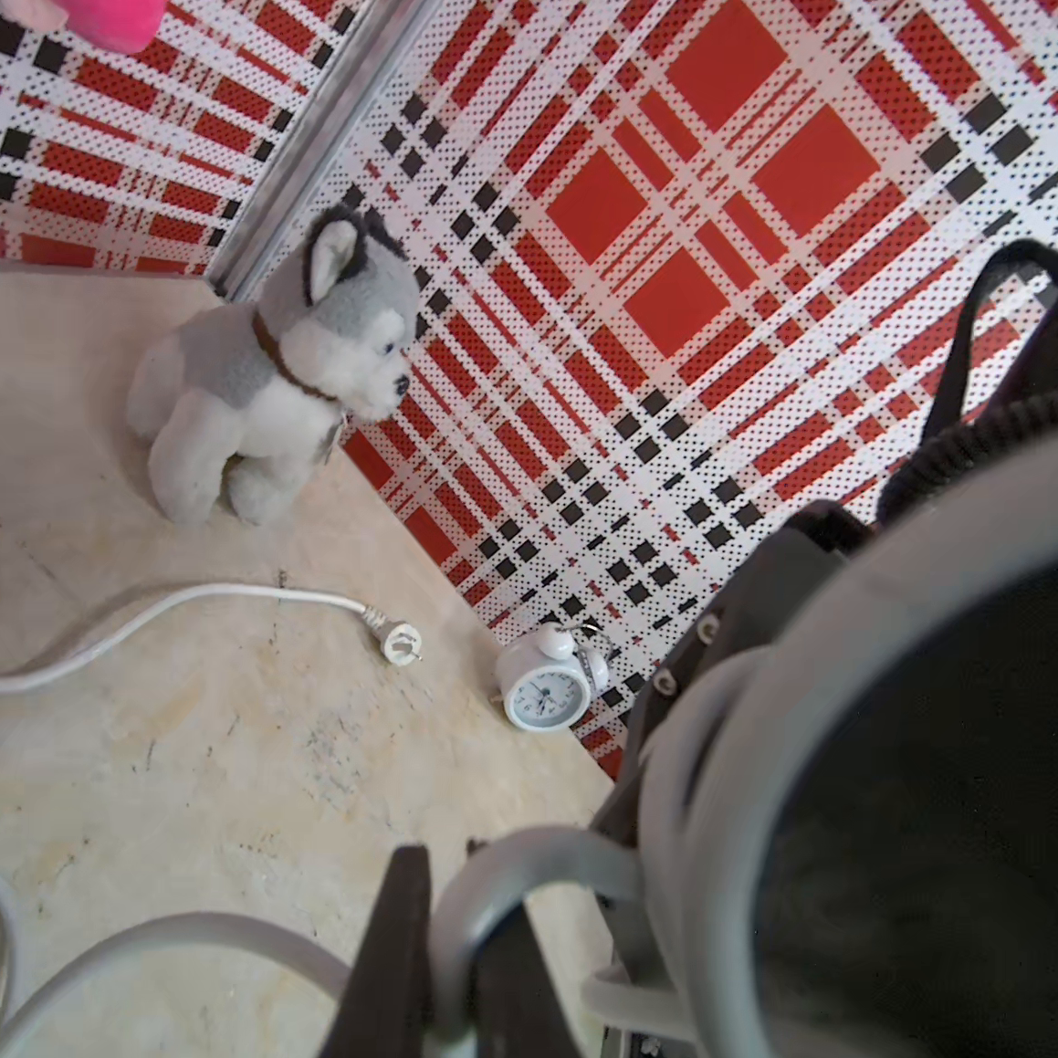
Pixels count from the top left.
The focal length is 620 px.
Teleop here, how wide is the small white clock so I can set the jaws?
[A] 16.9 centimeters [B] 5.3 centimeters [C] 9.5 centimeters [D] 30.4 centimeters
C
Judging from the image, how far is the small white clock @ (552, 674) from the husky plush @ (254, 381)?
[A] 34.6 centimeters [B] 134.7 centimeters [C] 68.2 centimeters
A
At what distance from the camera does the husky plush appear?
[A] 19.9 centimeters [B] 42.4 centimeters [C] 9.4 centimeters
B
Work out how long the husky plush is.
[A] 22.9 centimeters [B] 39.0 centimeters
A
